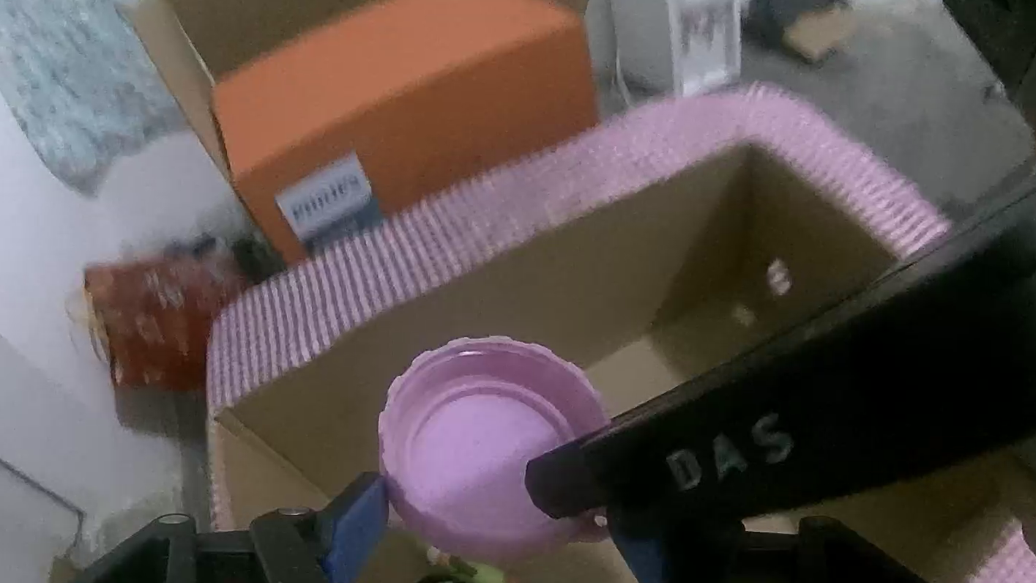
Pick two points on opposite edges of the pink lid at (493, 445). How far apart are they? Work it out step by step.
Real span ≈ 6.6 cm
Edges: (493, 337), (493, 562)
Apparent span = 562 - 337 = 225 px
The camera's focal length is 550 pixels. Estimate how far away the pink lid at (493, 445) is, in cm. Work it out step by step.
Distance = focal length × real span / apparent span = 550 × 6.6 / 225 = 16.1 cm
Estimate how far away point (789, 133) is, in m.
0.404
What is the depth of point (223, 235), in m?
1.152
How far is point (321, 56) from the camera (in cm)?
55.4
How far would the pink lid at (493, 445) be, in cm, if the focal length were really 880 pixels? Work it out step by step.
Distance = focal length × real span / apparent span = 880 × 6.6 / 225 = 25.8 cm
